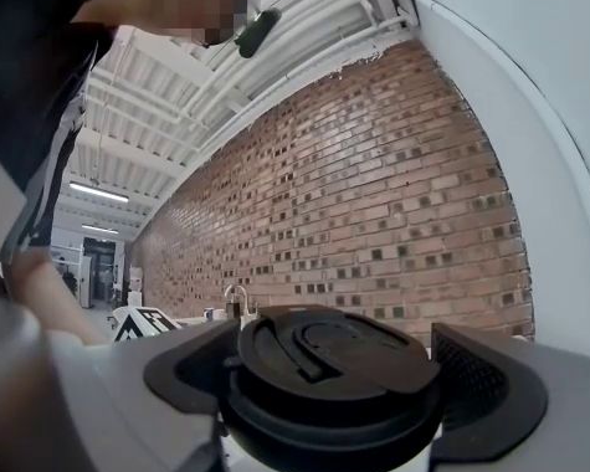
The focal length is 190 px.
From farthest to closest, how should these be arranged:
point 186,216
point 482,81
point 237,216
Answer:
point 186,216, point 237,216, point 482,81

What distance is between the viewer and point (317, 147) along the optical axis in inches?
40.98

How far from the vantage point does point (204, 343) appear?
71 mm

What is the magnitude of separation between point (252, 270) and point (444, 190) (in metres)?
1.122

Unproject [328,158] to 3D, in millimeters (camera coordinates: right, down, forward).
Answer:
(172, -423, 972)

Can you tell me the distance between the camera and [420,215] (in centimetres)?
63.0

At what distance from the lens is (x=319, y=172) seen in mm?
993

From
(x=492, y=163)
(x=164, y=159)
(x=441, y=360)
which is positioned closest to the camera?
(x=441, y=360)

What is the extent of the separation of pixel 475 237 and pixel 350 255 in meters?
0.506

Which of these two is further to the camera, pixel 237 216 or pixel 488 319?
pixel 237 216

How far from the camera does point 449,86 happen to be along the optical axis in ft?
1.911

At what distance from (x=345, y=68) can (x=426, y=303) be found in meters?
1.528

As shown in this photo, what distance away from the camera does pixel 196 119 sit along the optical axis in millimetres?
1721

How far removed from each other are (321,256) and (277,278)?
308 millimetres

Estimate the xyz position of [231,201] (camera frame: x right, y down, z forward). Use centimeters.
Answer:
(-51.5, -27.1, 152.4)

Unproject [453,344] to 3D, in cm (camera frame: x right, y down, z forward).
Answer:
(6.8, 5.0, 5.9)

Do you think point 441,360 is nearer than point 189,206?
Yes

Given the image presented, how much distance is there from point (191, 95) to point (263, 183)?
1.505 m

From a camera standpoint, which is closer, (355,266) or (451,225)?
(451,225)

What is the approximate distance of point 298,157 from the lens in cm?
112.2

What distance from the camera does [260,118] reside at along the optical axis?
155.0 cm

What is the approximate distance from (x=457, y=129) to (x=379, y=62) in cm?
75.4

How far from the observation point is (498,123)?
35.1 centimetres
